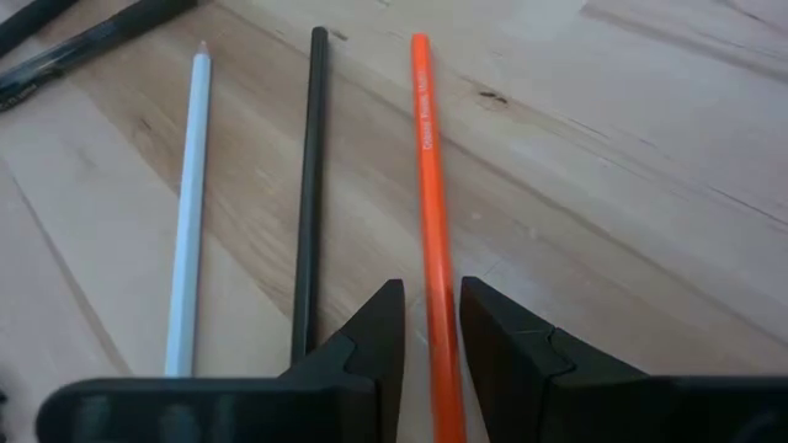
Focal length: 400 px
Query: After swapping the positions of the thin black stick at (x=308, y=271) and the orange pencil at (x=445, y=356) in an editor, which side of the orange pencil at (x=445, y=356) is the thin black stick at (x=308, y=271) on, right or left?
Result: right
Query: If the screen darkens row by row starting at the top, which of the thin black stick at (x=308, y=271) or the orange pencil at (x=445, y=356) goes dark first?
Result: the thin black stick
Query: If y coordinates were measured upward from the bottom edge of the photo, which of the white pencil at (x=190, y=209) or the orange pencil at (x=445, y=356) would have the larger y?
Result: the white pencil
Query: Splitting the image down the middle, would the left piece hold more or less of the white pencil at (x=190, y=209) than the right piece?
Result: more
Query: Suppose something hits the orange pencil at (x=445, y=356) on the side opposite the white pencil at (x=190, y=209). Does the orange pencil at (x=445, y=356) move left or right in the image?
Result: left
